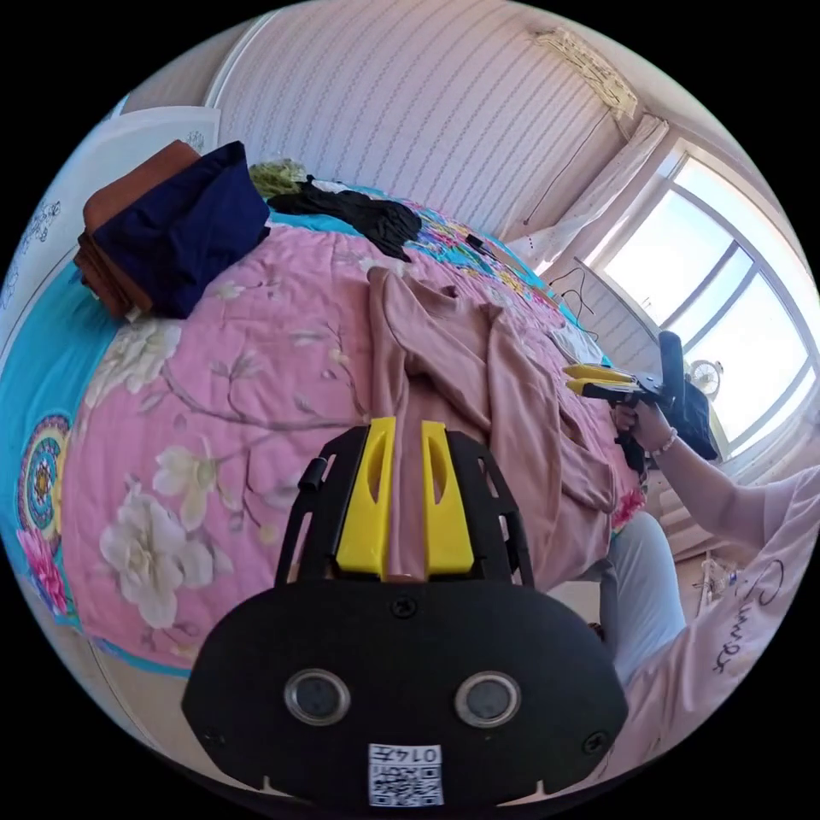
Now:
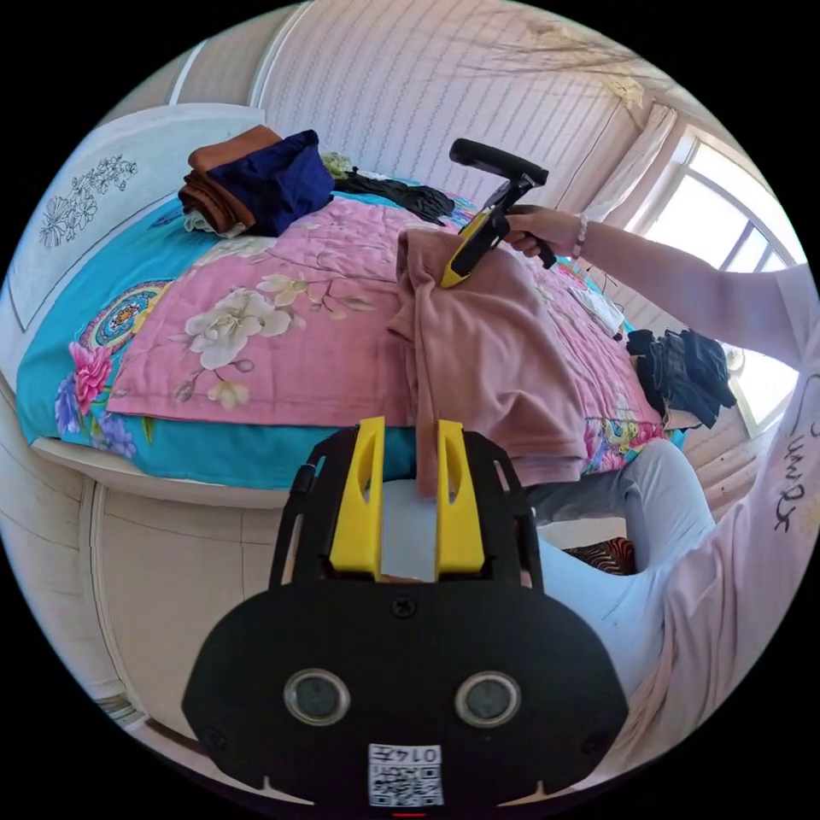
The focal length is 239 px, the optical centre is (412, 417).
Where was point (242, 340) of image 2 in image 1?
[168, 588]
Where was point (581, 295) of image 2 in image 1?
[561, 337]
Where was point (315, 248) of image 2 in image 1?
[230, 349]
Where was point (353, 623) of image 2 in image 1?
on the gripper
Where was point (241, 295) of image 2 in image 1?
[139, 495]
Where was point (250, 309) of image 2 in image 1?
[158, 531]
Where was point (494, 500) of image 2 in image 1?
on the gripper
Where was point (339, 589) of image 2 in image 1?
on the gripper
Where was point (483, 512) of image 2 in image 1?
on the gripper
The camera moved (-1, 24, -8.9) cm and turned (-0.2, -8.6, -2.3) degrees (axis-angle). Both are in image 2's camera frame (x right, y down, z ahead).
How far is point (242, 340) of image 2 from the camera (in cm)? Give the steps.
In image 1: (168, 588)
Lens distortion: too large to triangulate
Depth ≈ 23.4 cm
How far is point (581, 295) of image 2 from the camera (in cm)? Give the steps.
In image 1: (561, 337)
Lens distortion: too large to triangulate
Depth ≈ 80.9 cm
